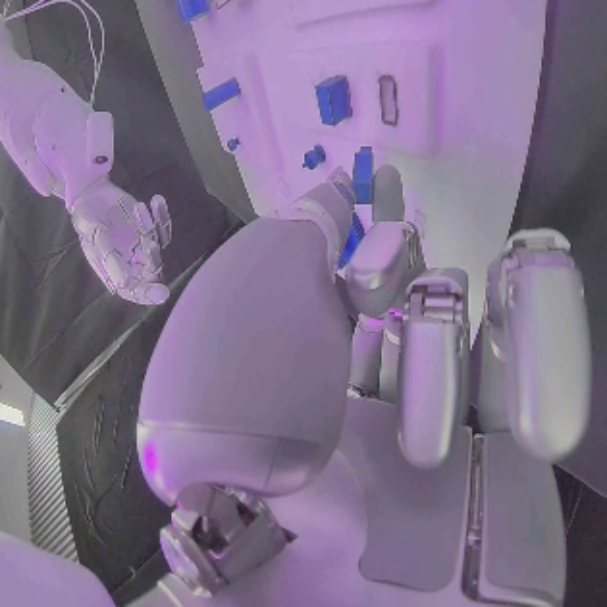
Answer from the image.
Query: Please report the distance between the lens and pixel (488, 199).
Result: I'd say 11.4 cm.
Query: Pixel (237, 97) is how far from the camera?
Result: It's about 24.3 cm away.
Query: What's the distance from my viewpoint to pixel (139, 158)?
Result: Approximately 93.5 cm.
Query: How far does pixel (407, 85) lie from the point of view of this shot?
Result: Its depth is about 10.7 cm.
